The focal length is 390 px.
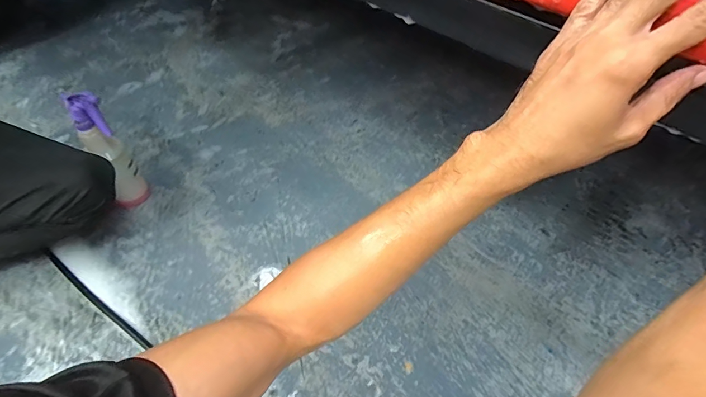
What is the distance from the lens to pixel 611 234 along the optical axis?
971mm

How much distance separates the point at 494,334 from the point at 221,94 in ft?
3.27

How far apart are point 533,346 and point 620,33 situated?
2.331 feet

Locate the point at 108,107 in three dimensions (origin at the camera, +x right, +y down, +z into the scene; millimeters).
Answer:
(-709, -262, 1134)

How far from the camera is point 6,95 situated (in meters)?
1.14

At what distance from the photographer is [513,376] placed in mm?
765

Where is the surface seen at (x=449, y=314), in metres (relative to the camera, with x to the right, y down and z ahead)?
(0.202, 0.245, 0.832)

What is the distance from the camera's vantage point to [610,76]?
0.798ft

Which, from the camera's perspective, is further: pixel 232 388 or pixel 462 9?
pixel 462 9

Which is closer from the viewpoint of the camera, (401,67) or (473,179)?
(473,179)

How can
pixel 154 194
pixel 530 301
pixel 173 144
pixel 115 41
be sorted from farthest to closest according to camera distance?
pixel 115 41 > pixel 173 144 > pixel 154 194 > pixel 530 301

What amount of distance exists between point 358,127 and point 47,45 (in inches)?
42.11

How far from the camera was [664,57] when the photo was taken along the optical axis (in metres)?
0.24

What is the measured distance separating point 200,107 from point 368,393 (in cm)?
91.3

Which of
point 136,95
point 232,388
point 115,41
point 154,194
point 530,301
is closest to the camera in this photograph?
point 232,388

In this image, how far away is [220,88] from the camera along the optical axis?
3.991ft

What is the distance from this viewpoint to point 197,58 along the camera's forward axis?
1.27 m

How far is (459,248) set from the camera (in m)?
0.92

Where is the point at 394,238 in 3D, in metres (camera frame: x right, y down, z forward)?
(0.034, 0.033, 0.324)

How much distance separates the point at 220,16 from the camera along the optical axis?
143.2cm

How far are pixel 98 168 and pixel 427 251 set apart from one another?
646mm

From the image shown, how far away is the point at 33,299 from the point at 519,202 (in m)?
1.11

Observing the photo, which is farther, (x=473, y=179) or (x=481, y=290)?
(x=481, y=290)
